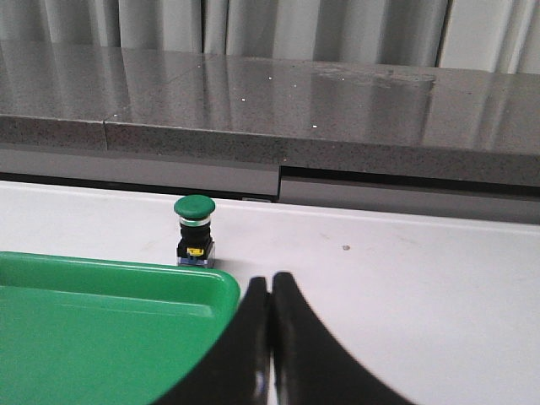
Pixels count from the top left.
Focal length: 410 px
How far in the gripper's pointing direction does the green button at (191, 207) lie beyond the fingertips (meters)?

roughly 0.255 m

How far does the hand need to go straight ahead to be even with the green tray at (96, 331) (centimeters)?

roughly 18.1 cm

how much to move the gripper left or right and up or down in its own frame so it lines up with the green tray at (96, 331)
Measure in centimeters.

14.3 cm left, 15.4 cm down

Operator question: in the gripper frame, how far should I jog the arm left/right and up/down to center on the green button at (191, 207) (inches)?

2.9 in left, 3.0 in down

